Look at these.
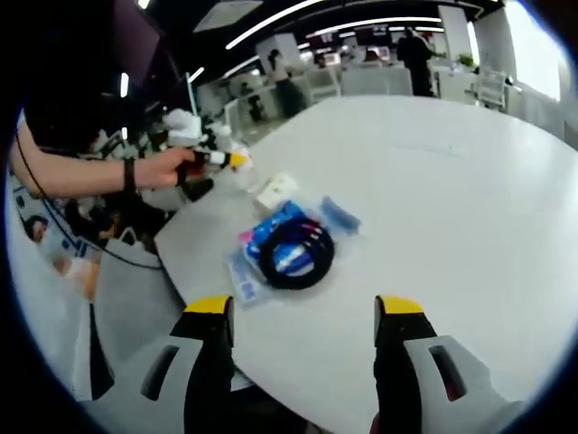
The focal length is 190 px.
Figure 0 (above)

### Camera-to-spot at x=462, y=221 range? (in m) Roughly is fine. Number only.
0.22

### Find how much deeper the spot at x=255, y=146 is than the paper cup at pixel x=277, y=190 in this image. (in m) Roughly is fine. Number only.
0.39

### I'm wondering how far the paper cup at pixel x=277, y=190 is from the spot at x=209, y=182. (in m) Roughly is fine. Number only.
0.35

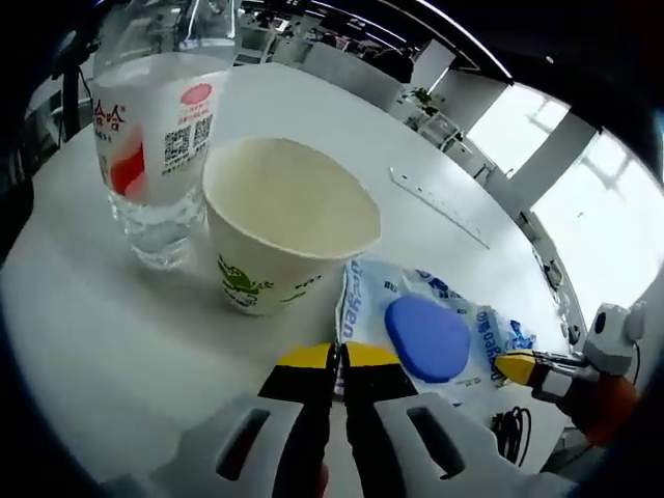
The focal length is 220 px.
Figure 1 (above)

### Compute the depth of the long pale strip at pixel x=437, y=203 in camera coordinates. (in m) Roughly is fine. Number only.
0.37

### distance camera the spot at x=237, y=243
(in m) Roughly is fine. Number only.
0.06

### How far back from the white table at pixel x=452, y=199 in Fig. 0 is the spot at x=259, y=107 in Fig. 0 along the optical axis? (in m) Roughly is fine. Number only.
3.68

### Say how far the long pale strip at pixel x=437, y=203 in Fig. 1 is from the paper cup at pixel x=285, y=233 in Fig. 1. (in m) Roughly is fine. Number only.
0.33

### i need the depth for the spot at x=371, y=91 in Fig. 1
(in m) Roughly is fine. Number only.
0.74

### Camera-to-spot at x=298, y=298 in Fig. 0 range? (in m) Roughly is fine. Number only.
0.24

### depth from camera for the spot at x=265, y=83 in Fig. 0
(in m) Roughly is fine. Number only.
3.63

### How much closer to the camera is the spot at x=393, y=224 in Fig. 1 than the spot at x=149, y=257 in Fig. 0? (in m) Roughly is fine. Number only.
0.12

